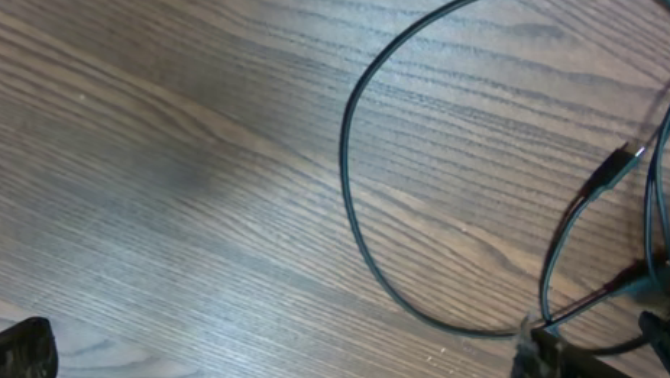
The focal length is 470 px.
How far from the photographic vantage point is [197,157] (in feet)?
0.844

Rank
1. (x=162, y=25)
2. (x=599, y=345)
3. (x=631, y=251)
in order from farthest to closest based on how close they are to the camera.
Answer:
(x=599, y=345)
(x=631, y=251)
(x=162, y=25)

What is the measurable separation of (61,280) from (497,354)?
0.287 metres

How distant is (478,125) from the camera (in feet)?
0.906

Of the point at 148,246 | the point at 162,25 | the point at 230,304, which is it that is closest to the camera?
the point at 162,25

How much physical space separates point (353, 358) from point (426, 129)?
0.158 metres

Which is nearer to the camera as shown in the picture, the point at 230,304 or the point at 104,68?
the point at 104,68

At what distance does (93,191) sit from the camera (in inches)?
10.03

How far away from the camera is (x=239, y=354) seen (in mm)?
302

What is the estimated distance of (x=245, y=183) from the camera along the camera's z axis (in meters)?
0.266

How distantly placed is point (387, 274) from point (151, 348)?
0.158 meters

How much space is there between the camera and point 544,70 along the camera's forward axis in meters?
0.271

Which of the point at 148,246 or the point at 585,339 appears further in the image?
the point at 585,339

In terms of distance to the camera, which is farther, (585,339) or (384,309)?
(585,339)

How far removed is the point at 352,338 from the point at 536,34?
212mm

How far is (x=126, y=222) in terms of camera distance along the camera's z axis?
26.3cm

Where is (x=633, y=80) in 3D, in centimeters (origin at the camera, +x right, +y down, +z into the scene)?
(16.9, -6.2, 28.1)

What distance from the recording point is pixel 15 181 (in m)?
0.246

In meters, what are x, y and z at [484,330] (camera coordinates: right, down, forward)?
(0.098, 0.094, 0.323)

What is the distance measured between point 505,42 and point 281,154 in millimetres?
137

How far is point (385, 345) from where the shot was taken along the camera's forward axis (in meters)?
0.316

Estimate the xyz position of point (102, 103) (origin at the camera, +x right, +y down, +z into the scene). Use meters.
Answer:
(-0.125, -0.046, 0.240)

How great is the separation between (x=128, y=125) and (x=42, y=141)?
0.048 m
